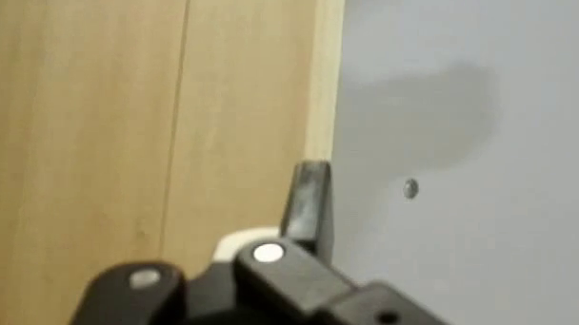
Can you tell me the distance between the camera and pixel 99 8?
45.42 inches

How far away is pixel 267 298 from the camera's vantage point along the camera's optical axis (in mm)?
108

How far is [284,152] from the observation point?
2.646ft

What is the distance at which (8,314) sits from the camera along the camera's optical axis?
1258mm

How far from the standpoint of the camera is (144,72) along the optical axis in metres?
1.04

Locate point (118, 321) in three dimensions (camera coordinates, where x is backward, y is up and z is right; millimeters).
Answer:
(-102, -22, -23)

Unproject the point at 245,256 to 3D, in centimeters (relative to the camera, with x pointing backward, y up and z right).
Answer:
(-11.6, -1.5, -0.7)

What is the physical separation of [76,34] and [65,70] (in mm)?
64

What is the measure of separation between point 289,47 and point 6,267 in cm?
73.3

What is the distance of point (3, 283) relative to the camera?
4.210 feet

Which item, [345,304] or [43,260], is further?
[43,260]

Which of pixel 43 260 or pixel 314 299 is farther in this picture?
pixel 43 260

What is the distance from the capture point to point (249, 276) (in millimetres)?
112

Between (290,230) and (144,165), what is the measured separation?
90.4 centimetres

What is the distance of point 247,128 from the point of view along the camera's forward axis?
2.817 feet

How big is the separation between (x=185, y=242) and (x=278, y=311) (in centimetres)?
83.1

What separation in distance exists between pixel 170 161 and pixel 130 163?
0.10 m

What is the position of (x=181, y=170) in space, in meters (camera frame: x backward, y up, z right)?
(-0.945, -0.009, -0.138)

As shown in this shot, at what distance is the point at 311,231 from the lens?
0.416 ft
